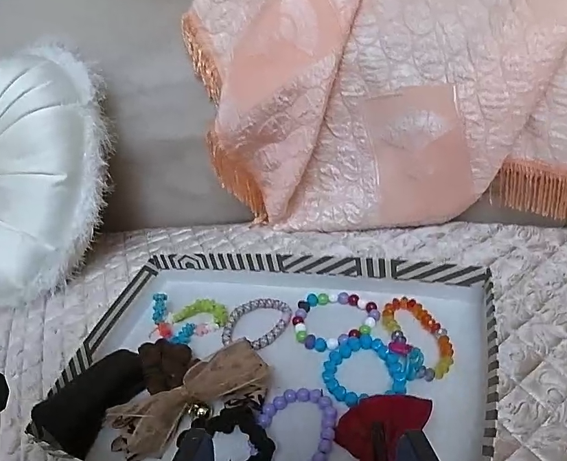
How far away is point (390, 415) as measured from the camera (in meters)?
0.237

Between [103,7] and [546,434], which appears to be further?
[103,7]

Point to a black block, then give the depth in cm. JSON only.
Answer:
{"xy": [89, 405], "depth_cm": 28.4}

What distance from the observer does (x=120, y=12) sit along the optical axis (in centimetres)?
49.6

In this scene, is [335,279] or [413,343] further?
[335,279]

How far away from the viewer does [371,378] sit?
0.284 meters

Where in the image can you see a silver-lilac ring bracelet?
[257, 321]

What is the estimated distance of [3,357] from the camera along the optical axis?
0.419 meters

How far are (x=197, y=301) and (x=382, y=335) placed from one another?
176 mm

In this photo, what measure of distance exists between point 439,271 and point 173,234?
38.7cm

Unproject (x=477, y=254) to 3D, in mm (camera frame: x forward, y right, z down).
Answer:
(382, 188, 16)

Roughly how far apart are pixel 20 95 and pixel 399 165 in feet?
1.540

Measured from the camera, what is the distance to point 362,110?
42.4 centimetres

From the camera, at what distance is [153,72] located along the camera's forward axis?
51.2 cm

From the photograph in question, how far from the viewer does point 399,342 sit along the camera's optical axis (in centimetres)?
30.2

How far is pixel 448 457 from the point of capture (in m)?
0.217

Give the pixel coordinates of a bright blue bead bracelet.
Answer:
[364, 371]

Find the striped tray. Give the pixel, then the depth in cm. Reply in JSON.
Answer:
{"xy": [491, 339], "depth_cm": 25.7}

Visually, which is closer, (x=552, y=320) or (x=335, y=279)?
(x=552, y=320)

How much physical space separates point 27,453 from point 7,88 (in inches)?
17.84

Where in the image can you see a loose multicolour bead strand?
(187, 329)

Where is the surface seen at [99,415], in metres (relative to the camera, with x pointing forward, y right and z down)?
(0.287, -0.147, 0.138)

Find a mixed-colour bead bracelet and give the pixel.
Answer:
[336,319]
